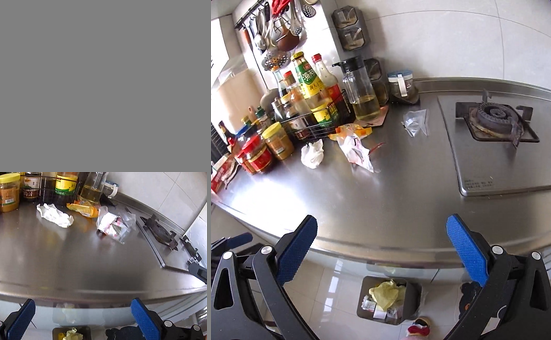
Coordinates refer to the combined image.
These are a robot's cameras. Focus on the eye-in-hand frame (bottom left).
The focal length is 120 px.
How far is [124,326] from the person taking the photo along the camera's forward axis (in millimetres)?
977

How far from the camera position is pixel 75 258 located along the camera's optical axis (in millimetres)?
223

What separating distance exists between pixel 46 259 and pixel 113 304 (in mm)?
146

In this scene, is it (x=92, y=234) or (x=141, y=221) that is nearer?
(x=92, y=234)

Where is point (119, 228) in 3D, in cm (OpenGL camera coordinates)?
(4.3, 7.0, -29.7)

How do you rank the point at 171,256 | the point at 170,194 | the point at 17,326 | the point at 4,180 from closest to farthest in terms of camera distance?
the point at 17,326, the point at 4,180, the point at 171,256, the point at 170,194

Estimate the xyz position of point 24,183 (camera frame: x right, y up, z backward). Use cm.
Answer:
(-22.3, 23.1, -25.0)

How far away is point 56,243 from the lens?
228 millimetres

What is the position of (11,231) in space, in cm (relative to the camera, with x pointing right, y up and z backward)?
(-20.0, 6.1, -19.8)

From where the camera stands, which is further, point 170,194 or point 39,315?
point 170,194

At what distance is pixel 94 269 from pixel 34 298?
12.1cm

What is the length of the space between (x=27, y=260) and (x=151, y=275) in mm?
287

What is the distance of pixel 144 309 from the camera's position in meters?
0.09

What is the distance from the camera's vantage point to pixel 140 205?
0.69 meters

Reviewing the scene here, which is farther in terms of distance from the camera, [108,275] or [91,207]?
[91,207]

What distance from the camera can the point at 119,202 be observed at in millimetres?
640

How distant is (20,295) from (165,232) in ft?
2.02

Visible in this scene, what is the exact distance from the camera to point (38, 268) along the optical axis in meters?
0.17

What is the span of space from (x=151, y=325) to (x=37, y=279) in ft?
0.55

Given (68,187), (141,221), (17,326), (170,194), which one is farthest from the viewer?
(170,194)

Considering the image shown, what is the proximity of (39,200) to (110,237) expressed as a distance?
0.26 metres

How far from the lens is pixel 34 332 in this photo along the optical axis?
2.051 feet

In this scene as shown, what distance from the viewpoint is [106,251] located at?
10.92 inches
